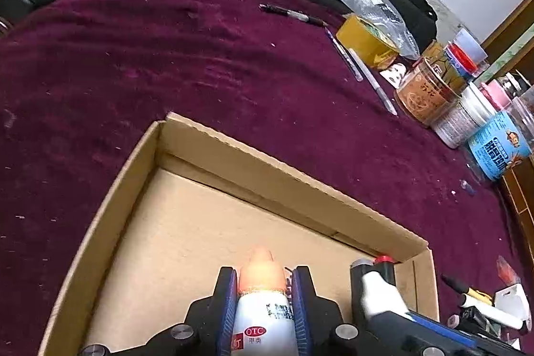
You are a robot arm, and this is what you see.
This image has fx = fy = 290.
1. Exceeds 3 centimetres in width: the orange cap at (261, 274)?
nope
2. Not the pixel distance, the real one: how far is the orange cap at (261, 274) from the cardboard box at (287, 185)? Spell it out.
seven centimetres
3. Which of the cardboard box at (287, 185) and the orange cap at (261, 274) is at the greater distance from the camera?
the cardboard box
